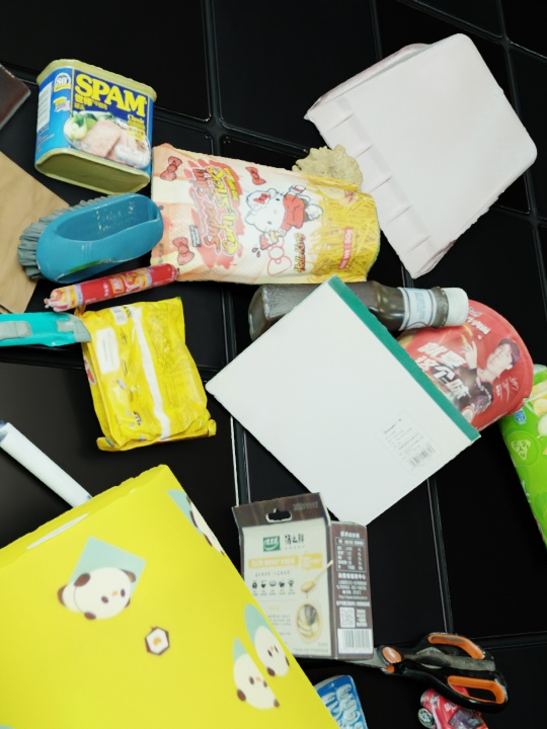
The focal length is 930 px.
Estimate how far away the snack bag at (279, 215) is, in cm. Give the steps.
Edges: (151, 197), (375, 207)
Physical span ~ 20.5 cm
Span in the image = sqrt((375 - 151)**2 + (207 - 197)**2) = 224 px
Depth = focal length * physical span / span in the image = 930 * 20.5 / 224 = 85.1 cm
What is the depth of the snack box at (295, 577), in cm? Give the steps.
Edges: (303, 493), (303, 657)
Physical span ~ 13.4 cm
Span in the image = 657 - 493 = 164 px
Depth = focal length * physical span / span in the image = 930 * 13.4 / 164 = 76.0 cm
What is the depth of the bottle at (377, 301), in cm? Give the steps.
Edges: (248, 312), (469, 301)
Physical span ~ 20.2 cm
Span in the image = sqrt((469 - 248)**2 + (312 - 301)**2) = 221 px
Depth = focal length * physical span / span in the image = 930 * 20.2 / 221 = 85.0 cm
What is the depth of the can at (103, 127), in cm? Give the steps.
Edges: (93, 65), (93, 190)
Physical span ~ 10.6 cm
Span in the image = 190 - 65 = 125 px
Depth = focal length * physical span / span in the image = 930 * 10.6 / 125 = 78.9 cm
